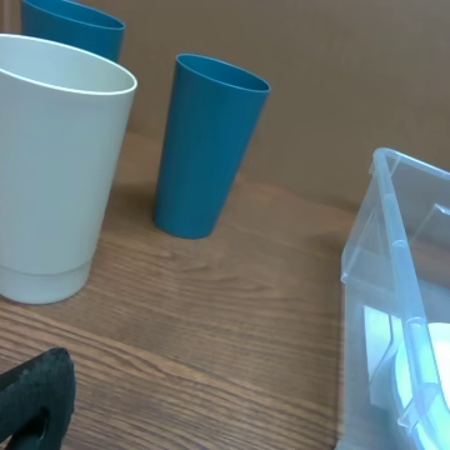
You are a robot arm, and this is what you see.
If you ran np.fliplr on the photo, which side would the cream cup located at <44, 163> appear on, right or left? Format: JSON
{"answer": "right"}

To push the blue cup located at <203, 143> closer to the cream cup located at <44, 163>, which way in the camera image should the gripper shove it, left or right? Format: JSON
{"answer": "left"}

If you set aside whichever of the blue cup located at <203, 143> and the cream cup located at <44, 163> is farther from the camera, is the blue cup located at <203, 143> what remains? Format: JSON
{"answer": "no"}

